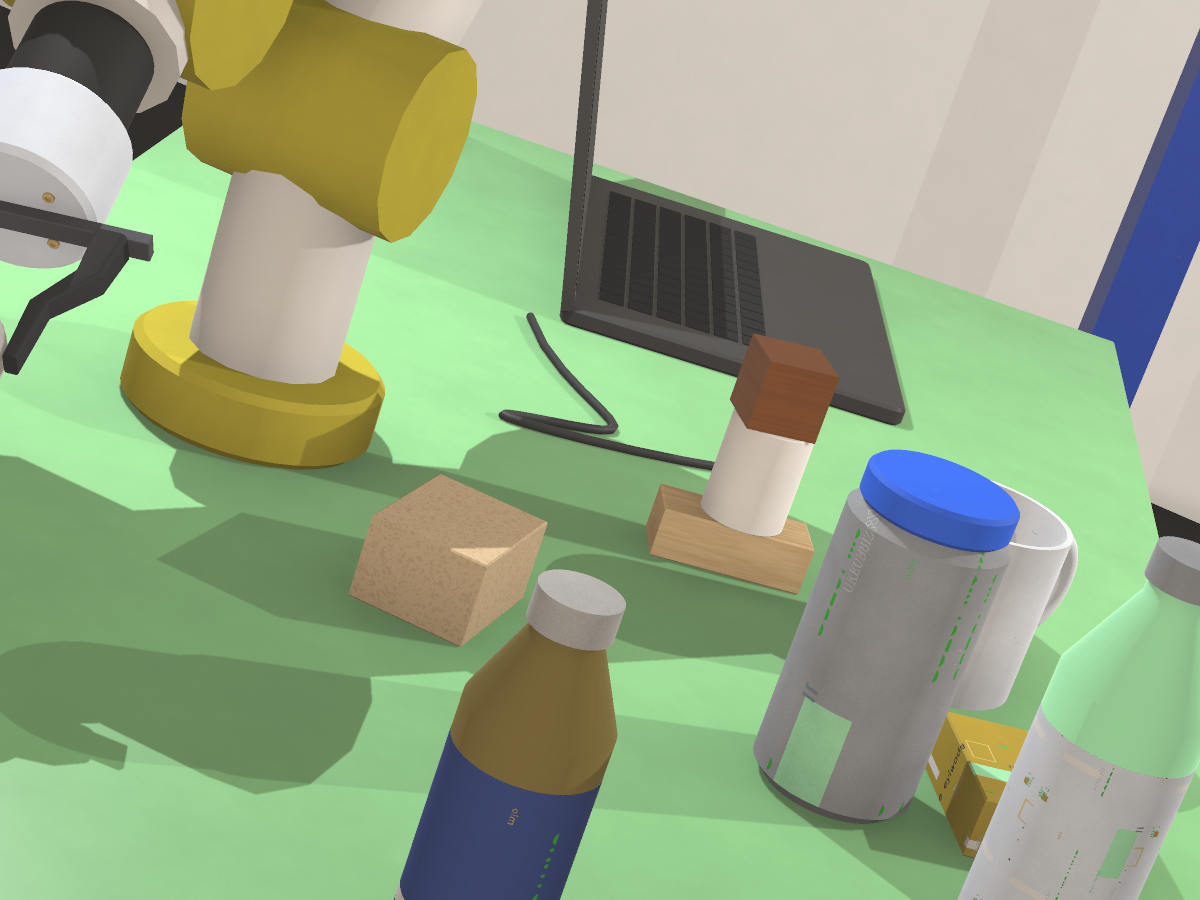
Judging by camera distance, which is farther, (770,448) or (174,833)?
(770,448)

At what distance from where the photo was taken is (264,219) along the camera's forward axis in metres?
1.190

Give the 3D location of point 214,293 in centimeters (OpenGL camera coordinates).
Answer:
(-18.6, 7.6, -121.4)

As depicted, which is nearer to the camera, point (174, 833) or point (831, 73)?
point (174, 833)

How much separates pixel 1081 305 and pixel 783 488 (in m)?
3.320

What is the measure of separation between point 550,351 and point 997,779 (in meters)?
0.496

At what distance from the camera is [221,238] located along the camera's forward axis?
121.1 centimetres

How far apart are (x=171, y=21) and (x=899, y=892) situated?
467 mm

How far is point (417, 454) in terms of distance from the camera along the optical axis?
1283 mm

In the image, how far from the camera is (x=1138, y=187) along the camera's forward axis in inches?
139.05

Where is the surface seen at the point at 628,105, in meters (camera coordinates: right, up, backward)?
(0.053, 0.643, -4.696)

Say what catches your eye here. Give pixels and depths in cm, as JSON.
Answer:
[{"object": "box", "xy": [447, 559], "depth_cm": 108.7}, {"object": "jar", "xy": [886, 636], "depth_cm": 102.0}]

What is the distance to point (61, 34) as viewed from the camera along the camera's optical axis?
40.25 inches

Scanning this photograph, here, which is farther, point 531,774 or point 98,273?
point 98,273

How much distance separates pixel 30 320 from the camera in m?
0.956

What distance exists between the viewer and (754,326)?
1.627 meters

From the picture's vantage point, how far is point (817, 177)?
4591 mm

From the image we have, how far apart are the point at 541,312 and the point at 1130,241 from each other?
2.050m
